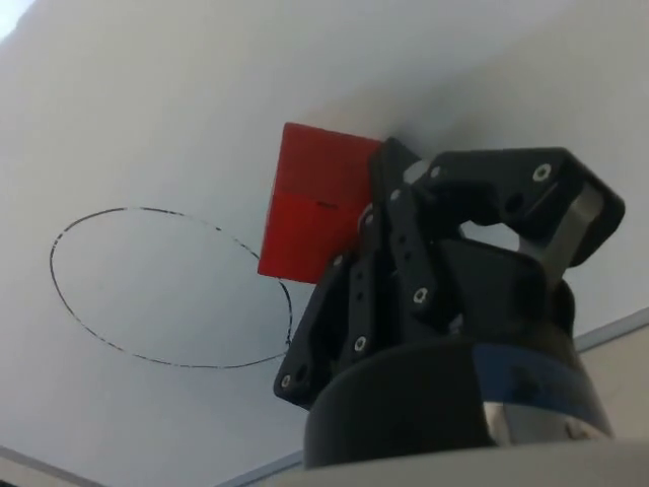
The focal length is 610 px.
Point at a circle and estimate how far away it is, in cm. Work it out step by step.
Pixel: (162, 289)
Edges: (51, 268), (291, 308)
Size in pixels = √((291 - 51)² + (308 - 268)²) = 243 px
Actual size ≈ 13.8 cm
Depth = focal length · actual size / size in pixels = 610 · 13.8 / 243 = 34.6 cm
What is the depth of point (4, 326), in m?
0.40
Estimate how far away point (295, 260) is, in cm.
24.2
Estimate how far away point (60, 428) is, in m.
0.49
